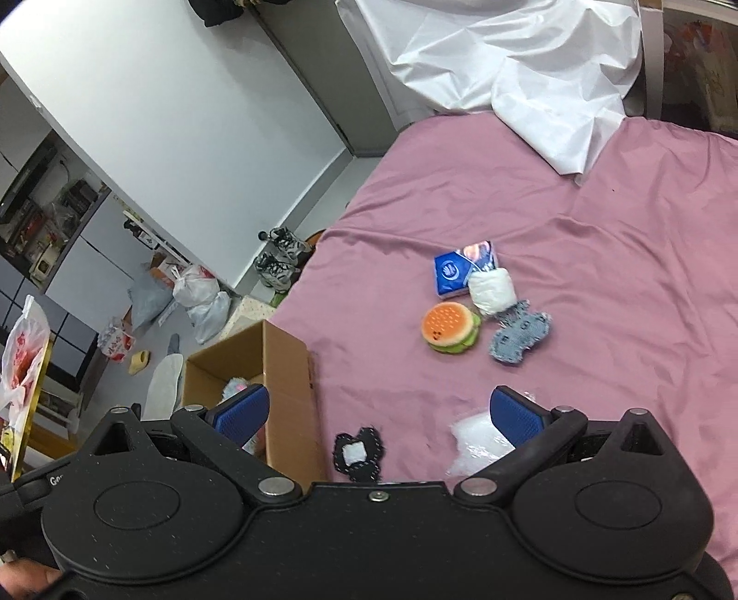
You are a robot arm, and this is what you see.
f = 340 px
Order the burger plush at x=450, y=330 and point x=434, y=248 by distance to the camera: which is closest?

The burger plush at x=450, y=330, I think.

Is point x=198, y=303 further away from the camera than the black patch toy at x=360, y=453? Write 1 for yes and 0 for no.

1

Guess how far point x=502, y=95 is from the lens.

19.8 in, roughly.

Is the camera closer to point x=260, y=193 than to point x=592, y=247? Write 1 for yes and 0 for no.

0

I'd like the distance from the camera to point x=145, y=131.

The camera is 36.6 in from point x=145, y=131.

